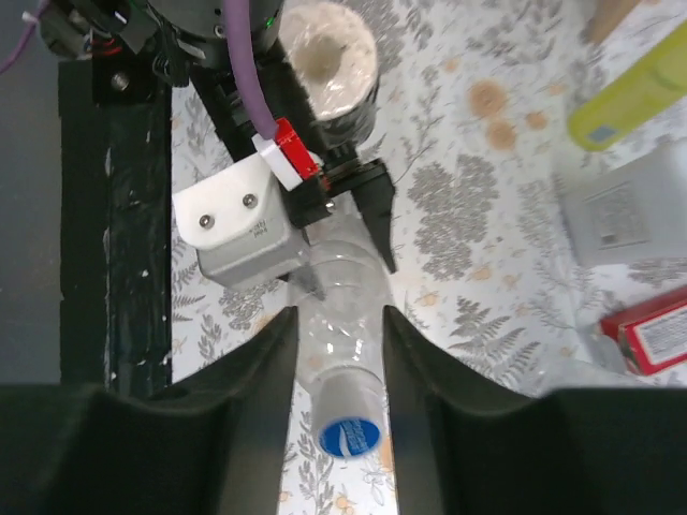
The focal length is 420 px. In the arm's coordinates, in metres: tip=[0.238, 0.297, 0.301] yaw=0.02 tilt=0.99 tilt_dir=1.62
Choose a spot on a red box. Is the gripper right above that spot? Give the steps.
Red box: at (649, 332)
Where the gripper would land: (346, 314)
Gap right in the image ~ 0.259 m
Gap up in the image ~ -0.016 m
Image right, in the arm's axes = (cos(yaw), sin(yaw)) = (cos(0.02), sin(0.02)) = (1.000, 0.020)
Image up, in the arm's axes = (-sin(yaw), cos(yaw)) = (-0.020, 1.000)
Move = gap right * image right + gap up * image up = 0.259 * (1.000, 0.020) + (-0.016) * (-0.020, 1.000) = (0.259, -0.011) m
New position = tip + move = (0.238, 0.297) + (0.259, -0.011) = (0.497, 0.286) m
Distance to move = sqrt(0.259**2 + (-0.011)**2) = 0.259 m
Lined up (within 0.02 m)? 0.259 >= 0.02, so no
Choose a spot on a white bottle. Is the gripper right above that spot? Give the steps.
White bottle: at (626, 217)
Where the gripper would land: (346, 314)
Gap right in the image ~ 0.208 m
Gap up in the image ~ 0.073 m
Image right, in the arm's axes = (cos(yaw), sin(yaw)) = (cos(0.02), sin(0.02)) = (1.000, 0.020)
Image up, in the arm's axes = (-sin(yaw), cos(yaw)) = (-0.020, 1.000)
Move = gap right * image right + gap up * image up = 0.208 * (1.000, 0.020) + 0.073 * (-0.020, 1.000) = (0.207, 0.077) m
New position = tip + move = (0.238, 0.297) + (0.207, 0.077) = (0.445, 0.374) m
Distance to move = sqrt(0.207**2 + 0.077**2) = 0.221 m
Lined up (within 0.02 m)? 0.221 >= 0.02, so no
